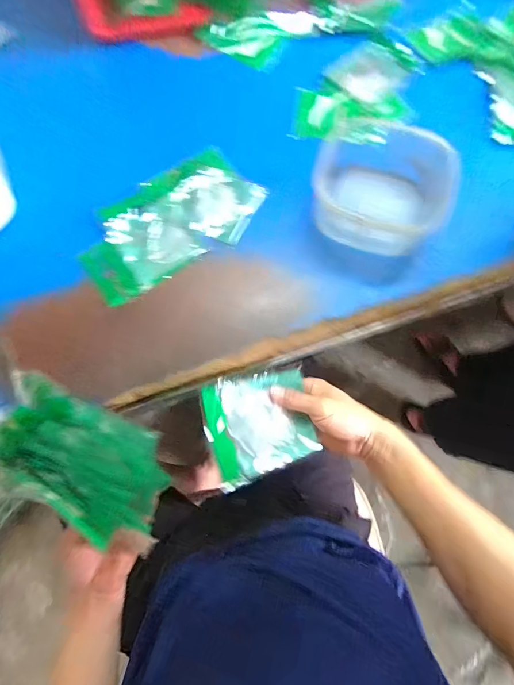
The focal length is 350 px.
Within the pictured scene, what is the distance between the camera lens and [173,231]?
483 millimetres

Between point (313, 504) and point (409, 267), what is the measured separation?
1.334 ft

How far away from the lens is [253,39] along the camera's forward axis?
1.920ft

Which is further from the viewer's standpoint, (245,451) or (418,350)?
(418,350)

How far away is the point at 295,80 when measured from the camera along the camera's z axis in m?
0.56

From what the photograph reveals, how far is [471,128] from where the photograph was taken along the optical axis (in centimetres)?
51.8

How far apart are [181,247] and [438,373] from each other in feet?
3.41

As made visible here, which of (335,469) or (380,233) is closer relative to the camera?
(380,233)

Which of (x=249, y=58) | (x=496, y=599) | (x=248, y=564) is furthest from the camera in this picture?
(x=249, y=58)

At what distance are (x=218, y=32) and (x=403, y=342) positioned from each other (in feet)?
3.24

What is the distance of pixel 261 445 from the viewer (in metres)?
0.39

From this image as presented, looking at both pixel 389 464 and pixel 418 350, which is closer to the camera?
pixel 389 464

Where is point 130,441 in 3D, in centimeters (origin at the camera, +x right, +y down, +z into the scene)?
(-12.0, 9.3, 32.8)

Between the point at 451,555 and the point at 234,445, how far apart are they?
0.24 m

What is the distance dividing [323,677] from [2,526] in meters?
1.03

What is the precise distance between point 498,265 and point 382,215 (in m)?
0.17

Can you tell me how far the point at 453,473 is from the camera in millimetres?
1040

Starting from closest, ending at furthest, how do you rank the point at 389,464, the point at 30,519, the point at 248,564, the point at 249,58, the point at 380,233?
the point at 389,464 → the point at 248,564 → the point at 380,233 → the point at 249,58 → the point at 30,519

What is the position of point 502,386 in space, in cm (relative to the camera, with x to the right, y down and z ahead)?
(78.3, 14.0, 110.3)

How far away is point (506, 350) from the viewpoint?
3.591ft

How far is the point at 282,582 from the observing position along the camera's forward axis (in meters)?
0.45

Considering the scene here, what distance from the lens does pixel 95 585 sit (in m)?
0.37

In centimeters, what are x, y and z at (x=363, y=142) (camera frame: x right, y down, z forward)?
(16.0, -30.1, 52.1)
